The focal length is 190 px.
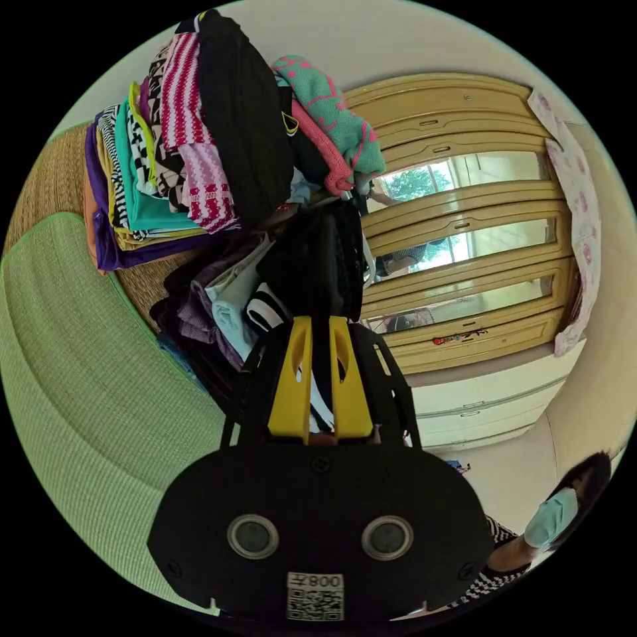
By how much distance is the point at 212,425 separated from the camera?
313mm

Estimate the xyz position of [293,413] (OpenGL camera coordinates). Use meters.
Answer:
(-0.011, -0.034, -0.068)

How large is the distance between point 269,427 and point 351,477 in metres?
0.035

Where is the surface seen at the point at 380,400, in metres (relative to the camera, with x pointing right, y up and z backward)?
(0.024, -0.031, -0.072)

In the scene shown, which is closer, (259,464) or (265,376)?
(259,464)

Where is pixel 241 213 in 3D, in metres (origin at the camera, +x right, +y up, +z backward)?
(-0.107, 0.149, -0.206)

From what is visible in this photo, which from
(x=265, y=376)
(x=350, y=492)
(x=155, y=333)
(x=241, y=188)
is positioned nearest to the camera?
(x=350, y=492)

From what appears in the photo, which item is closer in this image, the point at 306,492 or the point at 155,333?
the point at 306,492

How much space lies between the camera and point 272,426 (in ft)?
0.206

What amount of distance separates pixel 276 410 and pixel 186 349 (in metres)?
0.277

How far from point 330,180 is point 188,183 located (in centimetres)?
45.7

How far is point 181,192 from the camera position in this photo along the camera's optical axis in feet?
0.514

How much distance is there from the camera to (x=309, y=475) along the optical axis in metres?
0.044

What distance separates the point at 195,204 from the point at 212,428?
0.394 metres

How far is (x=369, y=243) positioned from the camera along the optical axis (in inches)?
36.99

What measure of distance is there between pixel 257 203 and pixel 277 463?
285 millimetres

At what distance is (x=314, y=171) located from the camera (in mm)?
428

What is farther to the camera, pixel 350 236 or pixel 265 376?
pixel 350 236

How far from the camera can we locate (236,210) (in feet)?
0.660

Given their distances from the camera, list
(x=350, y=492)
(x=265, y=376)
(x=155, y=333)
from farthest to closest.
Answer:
(x=155, y=333) → (x=265, y=376) → (x=350, y=492)

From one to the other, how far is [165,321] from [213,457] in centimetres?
31.2

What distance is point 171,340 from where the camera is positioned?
0.820 feet

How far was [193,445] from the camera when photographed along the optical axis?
0.265m
